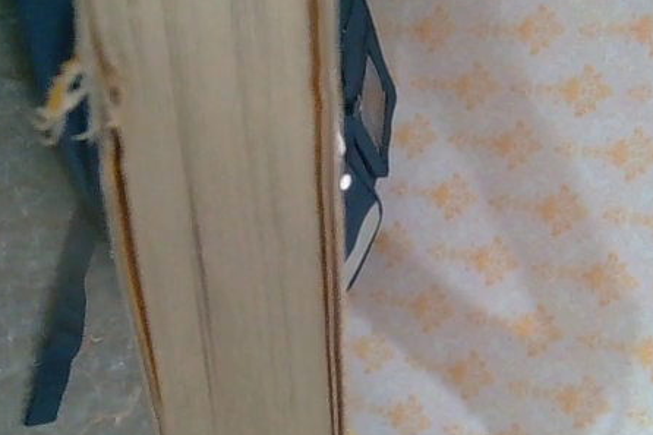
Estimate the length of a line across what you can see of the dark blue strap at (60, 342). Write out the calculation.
Physical span ≈ 13.7 cm
Endpoints: (42, 424), (89, 220)
Span in pixels = √((89 - 42)² + (424 - 220)²) = 209 px
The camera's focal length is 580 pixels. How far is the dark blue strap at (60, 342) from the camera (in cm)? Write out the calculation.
Depth = focal length × physical span / span in pixels = 580 × 13.7 / 209 = 38.0 cm
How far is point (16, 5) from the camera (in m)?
0.305
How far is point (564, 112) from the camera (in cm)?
66.7
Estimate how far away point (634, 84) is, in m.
0.638
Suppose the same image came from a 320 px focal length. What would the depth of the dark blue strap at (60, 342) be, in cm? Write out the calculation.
Depth = focal length × physical span / span in pixels = 320 × 13.7 / 209 = 21.0 cm
